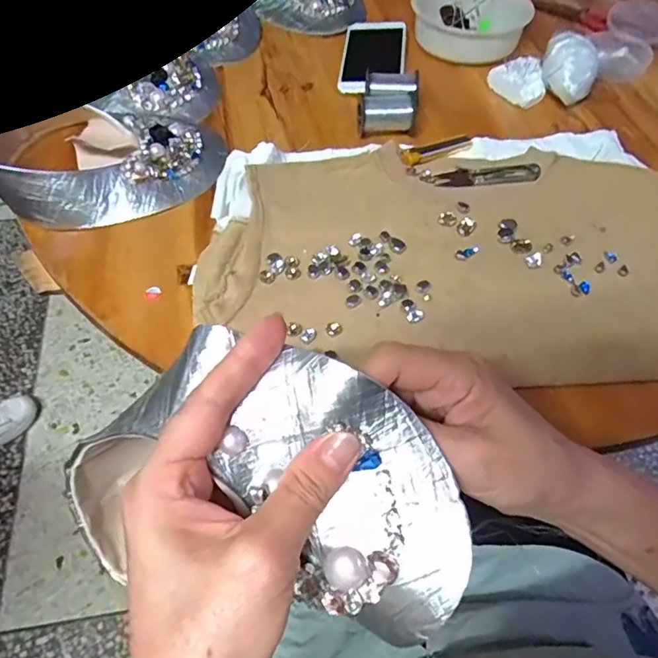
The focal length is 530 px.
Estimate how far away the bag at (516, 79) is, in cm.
62.2
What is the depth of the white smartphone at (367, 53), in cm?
64.8
